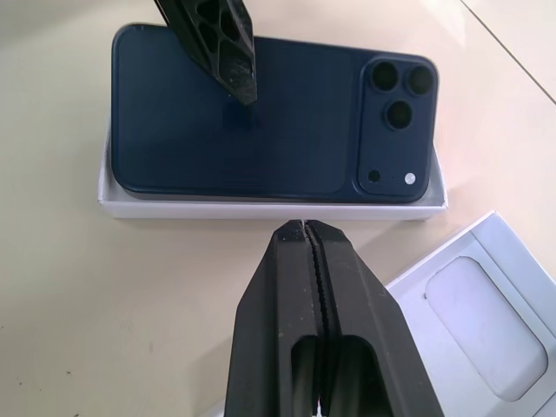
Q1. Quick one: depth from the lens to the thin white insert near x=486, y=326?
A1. 183 mm

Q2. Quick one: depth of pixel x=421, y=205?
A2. 195 mm

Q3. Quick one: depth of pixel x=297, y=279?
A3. 66 mm

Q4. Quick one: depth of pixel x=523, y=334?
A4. 184 mm

